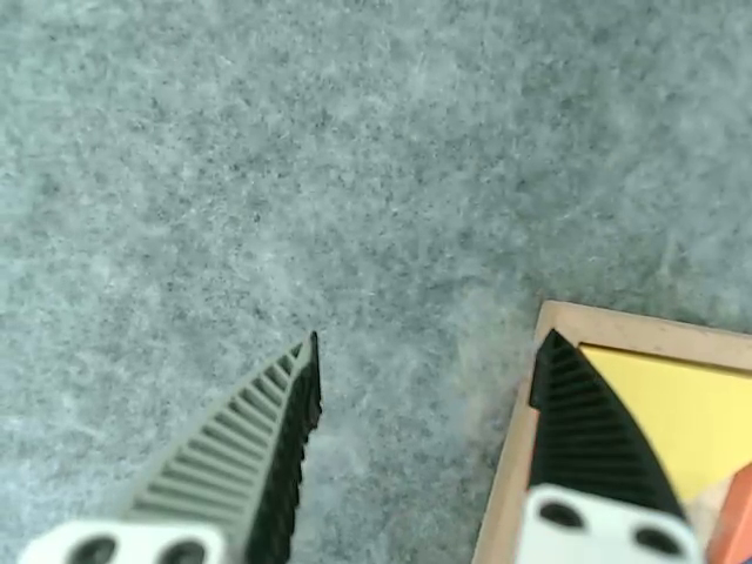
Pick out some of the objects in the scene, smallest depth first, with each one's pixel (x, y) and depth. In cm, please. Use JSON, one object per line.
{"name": "wooden tray", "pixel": [581, 324], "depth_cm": 16.0}
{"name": "yellow block", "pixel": [697, 420], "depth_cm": 17.1}
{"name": "orange block", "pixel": [731, 543], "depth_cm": 18.1}

